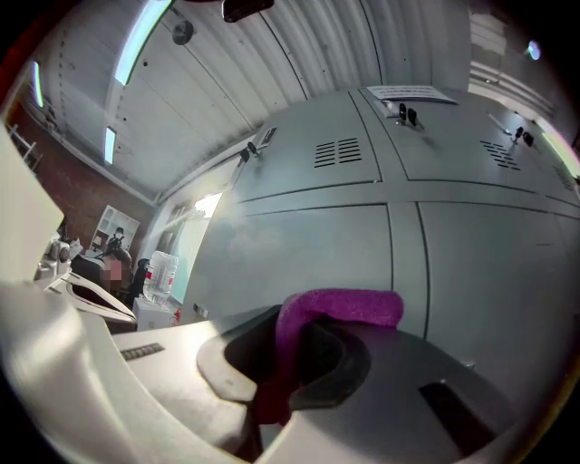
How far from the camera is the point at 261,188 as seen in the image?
0.217 m

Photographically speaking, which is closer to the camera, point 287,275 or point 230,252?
point 287,275

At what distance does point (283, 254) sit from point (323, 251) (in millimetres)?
43

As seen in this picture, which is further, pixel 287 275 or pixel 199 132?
pixel 199 132

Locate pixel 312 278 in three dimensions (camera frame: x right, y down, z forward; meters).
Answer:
(0.020, 0.040, 0.122)

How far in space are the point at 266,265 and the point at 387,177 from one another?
17.0 centimetres

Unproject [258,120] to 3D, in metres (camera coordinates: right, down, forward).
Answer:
(-0.358, -1.319, 1.275)

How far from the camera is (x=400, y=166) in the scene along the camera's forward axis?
0.127 m

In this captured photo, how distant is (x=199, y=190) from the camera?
2.266 m

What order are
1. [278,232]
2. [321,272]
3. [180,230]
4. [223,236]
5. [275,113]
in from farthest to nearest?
[180,230] → [275,113] → [223,236] → [278,232] → [321,272]

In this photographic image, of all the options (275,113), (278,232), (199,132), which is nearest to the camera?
(278,232)

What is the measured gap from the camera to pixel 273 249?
0.508 feet

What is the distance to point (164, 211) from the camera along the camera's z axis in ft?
8.610

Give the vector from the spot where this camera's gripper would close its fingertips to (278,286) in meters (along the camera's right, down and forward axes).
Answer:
(-0.004, -0.001, 0.026)

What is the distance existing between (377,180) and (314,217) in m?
0.085

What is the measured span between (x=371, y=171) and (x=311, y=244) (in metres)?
0.114

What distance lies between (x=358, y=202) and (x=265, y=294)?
0.138m

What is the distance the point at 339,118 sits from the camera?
22.1 centimetres

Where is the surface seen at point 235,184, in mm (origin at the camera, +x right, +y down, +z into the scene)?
(-116, -107, 268)

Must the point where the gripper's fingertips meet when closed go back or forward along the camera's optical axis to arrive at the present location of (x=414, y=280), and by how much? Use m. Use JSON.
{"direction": "back", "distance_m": 0.023}

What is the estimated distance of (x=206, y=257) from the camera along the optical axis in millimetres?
206

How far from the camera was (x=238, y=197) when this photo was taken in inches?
9.34

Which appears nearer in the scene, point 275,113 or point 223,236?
point 223,236

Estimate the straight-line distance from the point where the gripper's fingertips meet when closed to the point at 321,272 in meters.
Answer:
0.043

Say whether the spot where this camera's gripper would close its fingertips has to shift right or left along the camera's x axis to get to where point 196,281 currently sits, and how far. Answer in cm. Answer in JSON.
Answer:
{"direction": "left", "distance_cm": 14.8}

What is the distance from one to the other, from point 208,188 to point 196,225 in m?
0.696

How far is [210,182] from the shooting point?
201.2cm
